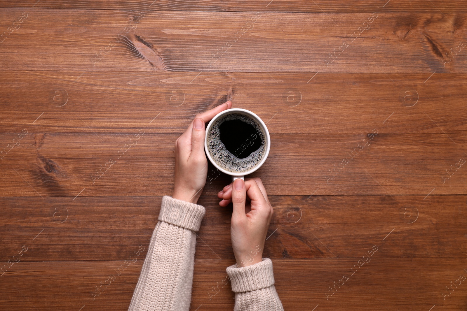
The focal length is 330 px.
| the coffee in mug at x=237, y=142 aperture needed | 9 centimeters |
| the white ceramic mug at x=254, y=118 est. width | 9 centimeters |
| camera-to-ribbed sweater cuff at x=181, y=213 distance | 44 centimeters |
